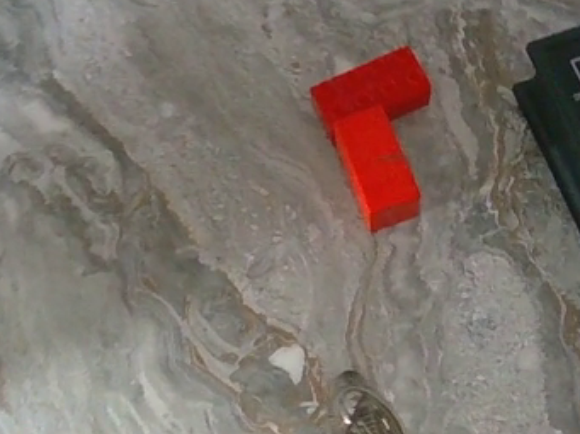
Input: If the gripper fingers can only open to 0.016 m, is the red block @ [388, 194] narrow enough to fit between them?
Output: Nope
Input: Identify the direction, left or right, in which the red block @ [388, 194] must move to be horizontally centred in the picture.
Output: Left
